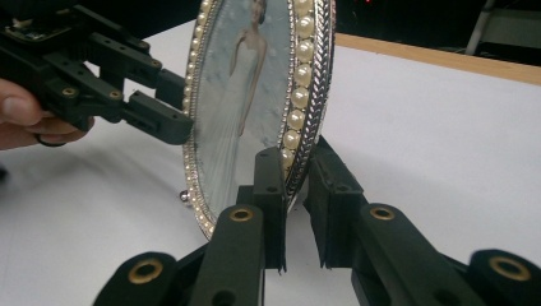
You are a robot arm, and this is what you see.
The spot at x=329, y=270 — depth?
Depth: 17 cm.
Which one is closer to the lens, the spot at x=480, y=214 or the spot at x=17, y=188, in this image?
It's the spot at x=480, y=214.
please estimate depth for the spot at x=297, y=262
18 cm, roughly.
How far is the spot at x=77, y=83 from me, looking through this camera?
About 16 cm.
How far is the spot at x=87, y=288 from me, looking through this camera?
17 cm.
Give me the range from the camera to the spot at x=207, y=182.
18 cm.
